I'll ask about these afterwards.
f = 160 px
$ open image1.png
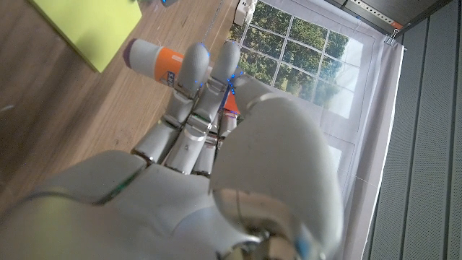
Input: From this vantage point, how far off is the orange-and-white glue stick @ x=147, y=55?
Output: 11.6 cm.
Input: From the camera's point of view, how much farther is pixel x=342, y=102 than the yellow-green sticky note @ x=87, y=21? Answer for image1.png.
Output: 63.4 cm.
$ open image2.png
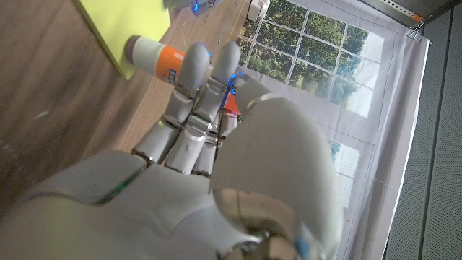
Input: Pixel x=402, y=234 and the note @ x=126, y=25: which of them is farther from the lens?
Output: Pixel x=402, y=234.
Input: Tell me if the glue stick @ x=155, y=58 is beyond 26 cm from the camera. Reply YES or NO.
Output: NO.
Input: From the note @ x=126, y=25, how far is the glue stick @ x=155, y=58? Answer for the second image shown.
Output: 3.4 cm.
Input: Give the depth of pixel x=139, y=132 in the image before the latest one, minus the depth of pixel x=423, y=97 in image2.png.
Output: -101.1 cm.
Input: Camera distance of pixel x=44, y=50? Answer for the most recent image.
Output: 8.3 cm.
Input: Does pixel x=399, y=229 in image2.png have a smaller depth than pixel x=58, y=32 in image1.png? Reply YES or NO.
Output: NO.
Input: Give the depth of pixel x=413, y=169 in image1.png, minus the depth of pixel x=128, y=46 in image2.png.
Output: 102.9 cm.
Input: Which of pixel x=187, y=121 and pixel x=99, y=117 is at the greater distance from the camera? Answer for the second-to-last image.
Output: Pixel x=99, y=117.
